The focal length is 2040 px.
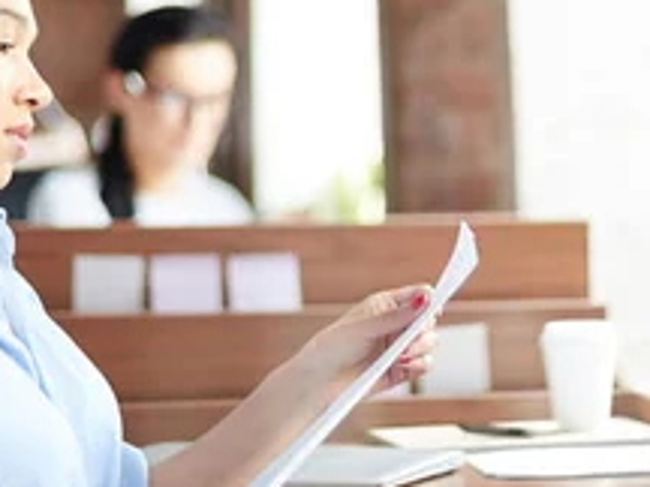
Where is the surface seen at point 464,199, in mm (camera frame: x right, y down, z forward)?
(237, -74, 3449)

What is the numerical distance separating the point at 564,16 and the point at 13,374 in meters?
1.87

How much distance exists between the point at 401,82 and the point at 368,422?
1585mm

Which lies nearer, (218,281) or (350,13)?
(218,281)

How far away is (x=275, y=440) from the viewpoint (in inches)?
63.6

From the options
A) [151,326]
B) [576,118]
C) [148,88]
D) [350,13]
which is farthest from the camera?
[350,13]

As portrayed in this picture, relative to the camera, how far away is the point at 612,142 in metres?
3.15

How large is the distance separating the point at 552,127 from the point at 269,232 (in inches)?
26.5

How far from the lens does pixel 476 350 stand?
252 centimetres

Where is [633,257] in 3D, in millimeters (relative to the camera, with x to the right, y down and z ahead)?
(473, 21, 3115)

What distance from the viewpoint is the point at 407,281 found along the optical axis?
2688 millimetres

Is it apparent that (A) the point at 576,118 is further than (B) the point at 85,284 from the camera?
Yes

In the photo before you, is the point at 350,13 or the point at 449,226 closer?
the point at 449,226

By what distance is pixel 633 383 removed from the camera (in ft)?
9.66

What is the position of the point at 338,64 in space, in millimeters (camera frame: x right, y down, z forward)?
(36, -473, 5391)

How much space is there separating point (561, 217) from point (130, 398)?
0.76 metres

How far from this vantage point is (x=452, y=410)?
7.96ft

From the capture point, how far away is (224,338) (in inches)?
98.0

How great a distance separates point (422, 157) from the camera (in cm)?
372

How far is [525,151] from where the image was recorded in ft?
10.3

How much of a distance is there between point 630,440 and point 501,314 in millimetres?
523

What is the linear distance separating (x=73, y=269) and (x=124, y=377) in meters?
0.21

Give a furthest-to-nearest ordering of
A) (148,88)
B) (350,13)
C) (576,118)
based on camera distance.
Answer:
(350,13) > (148,88) > (576,118)
